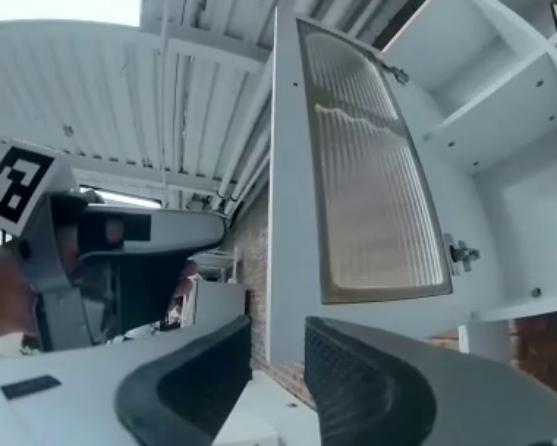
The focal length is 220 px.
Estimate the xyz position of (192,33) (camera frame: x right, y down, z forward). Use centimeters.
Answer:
(-55.1, -120.5, 108.5)

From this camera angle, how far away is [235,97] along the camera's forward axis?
1.681 metres

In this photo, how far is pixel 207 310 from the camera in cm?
191.9

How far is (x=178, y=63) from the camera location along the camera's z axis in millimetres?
1354

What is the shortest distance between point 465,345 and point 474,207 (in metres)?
0.286

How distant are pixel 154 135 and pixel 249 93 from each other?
3.875ft

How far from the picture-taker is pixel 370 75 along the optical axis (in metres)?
0.378

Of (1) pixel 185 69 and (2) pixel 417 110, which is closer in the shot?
(2) pixel 417 110

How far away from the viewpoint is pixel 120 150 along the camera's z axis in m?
2.275

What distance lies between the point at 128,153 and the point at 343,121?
2.888 metres

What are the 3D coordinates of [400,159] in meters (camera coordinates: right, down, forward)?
(0.189, -0.097, 0.308)

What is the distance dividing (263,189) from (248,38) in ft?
4.677

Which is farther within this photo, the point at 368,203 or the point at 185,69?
the point at 185,69

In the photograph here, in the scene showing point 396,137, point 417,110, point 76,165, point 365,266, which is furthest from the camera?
point 76,165

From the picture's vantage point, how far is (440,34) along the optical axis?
37.9 centimetres

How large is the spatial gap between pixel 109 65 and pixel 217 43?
0.983m

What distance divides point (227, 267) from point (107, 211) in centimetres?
310.1

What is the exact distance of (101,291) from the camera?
0.135 metres

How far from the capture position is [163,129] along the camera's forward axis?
1991 mm

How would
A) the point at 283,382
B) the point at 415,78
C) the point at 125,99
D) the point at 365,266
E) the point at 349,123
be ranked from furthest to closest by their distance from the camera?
the point at 125,99 → the point at 283,382 → the point at 415,78 → the point at 349,123 → the point at 365,266

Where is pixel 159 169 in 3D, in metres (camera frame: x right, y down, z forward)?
(-1.579, -0.696, 2.667)

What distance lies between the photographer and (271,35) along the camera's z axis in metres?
1.208

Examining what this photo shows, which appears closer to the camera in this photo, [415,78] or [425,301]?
[425,301]
